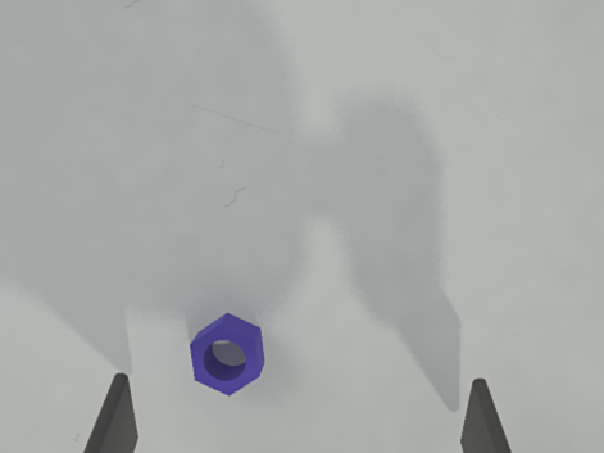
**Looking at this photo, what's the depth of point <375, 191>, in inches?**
5.5in

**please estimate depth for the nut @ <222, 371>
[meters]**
0.149m

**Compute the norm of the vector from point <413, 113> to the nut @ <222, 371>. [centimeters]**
7.8cm

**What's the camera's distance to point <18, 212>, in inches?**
5.9in

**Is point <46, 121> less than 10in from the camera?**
Yes

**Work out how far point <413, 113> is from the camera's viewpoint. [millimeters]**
136mm

